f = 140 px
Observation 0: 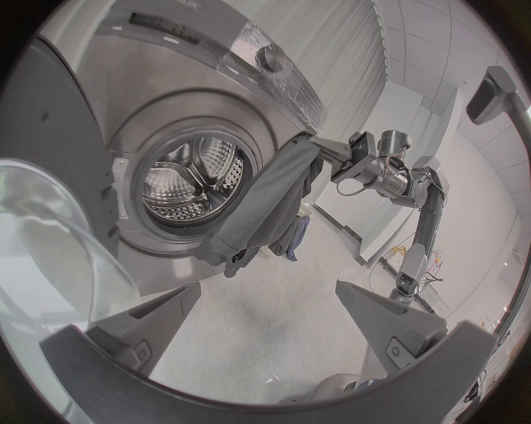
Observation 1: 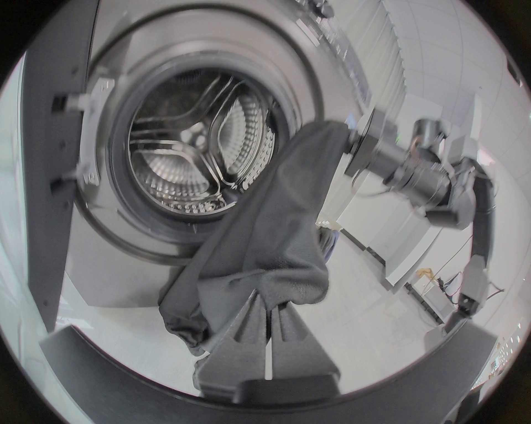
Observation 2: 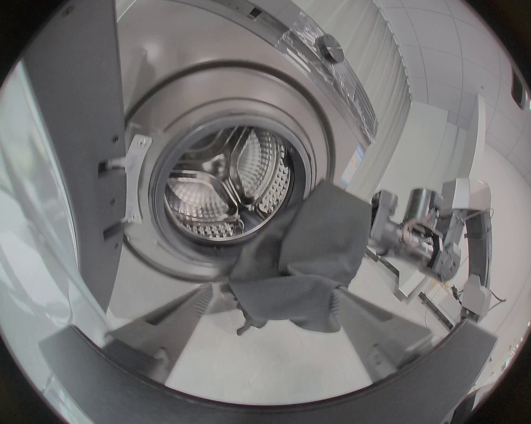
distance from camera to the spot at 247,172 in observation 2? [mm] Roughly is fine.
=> 544
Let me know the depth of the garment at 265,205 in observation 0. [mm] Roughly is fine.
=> 187
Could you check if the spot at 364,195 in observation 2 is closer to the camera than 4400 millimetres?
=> Yes.
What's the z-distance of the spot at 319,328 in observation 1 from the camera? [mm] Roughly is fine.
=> 527
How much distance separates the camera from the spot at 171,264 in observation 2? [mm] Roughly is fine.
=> 249
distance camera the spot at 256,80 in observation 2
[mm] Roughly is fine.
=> 154
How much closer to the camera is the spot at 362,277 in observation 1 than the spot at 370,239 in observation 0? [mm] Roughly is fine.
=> 477
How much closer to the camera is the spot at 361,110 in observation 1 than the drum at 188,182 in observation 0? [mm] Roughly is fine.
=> 288
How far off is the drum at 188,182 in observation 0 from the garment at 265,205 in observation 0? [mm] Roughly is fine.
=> 518
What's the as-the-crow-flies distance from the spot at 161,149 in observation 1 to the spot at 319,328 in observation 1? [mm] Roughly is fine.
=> 940
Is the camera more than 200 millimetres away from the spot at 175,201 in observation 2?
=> Yes.
